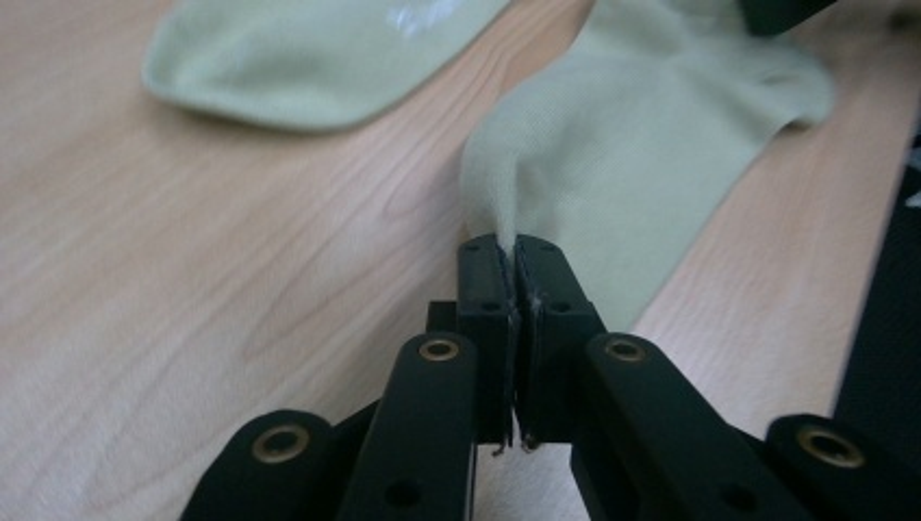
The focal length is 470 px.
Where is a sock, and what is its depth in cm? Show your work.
Pixel: (285, 64)
Edges: (144, 65), (439, 65)
Apparent size = 439 - 144 = 295 px
Actual size ≈ 9.1 cm
Distance from the camera = focal length * actual size / apparent size = 470 * 9.1 / 295 = 14.5 cm
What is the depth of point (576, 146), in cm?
13.6
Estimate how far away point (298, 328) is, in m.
0.114
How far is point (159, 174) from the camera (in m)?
0.128
